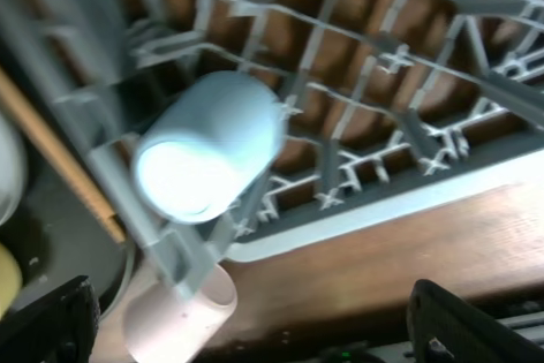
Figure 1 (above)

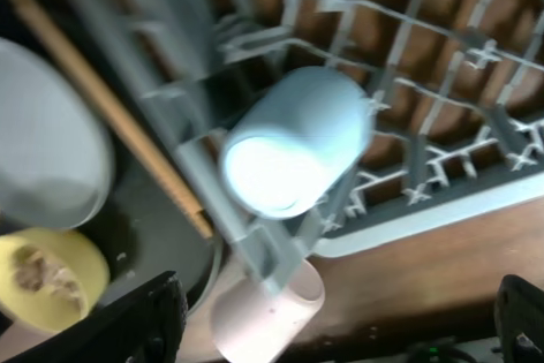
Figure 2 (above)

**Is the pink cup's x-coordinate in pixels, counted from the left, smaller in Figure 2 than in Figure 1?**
No.

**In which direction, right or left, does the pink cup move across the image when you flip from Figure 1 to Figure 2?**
Right.

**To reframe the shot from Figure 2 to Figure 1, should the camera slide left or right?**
Right.

